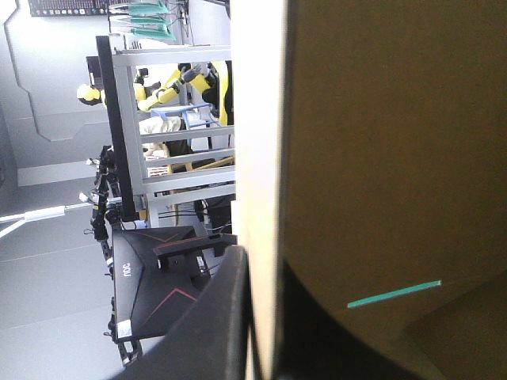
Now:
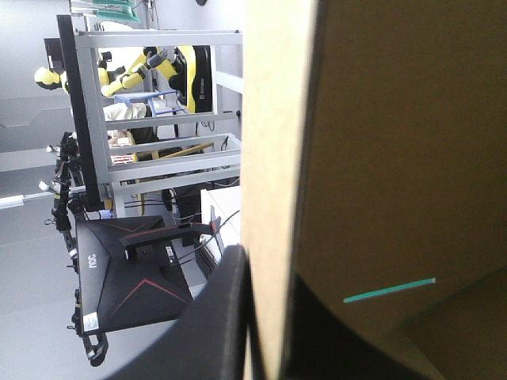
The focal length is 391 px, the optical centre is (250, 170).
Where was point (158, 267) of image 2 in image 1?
[189, 277]
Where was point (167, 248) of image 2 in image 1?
[198, 258]
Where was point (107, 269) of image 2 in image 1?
[140, 278]
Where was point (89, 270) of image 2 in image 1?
[123, 278]
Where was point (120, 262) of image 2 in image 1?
[153, 271]
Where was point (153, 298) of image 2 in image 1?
[183, 308]
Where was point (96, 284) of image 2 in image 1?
[130, 292]
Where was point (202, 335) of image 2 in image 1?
on the gripper
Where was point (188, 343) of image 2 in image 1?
on the gripper
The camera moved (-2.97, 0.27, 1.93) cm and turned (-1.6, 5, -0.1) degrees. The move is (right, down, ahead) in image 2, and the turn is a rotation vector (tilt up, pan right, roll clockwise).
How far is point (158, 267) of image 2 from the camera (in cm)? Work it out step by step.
Match in image 1: (189, 277)
Lens distortion: small
With the camera's turn undone = (189, 277) rotated by (1.6, -5, 0.1) degrees = (154, 267)
Parallax in x = 154 − 158 = -4 px, too small to triangulate
Estimated depth ≈ 224.7 cm
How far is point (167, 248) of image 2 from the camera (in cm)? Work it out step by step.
Match in image 1: (198, 258)
Lens distortion: small
With the camera's turn undone = (198, 258) rotated by (1.6, -5, 0.1) degrees = (163, 248)
Parallax in x = 163 − 167 = -4 px, too small to triangulate
Estimated depth ≈ 252.5 cm
